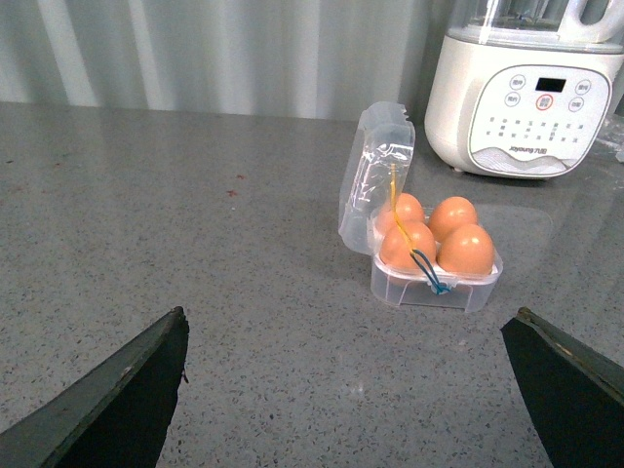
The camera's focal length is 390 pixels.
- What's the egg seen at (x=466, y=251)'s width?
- 39 mm
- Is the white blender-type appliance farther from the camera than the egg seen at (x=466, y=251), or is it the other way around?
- The white blender-type appliance
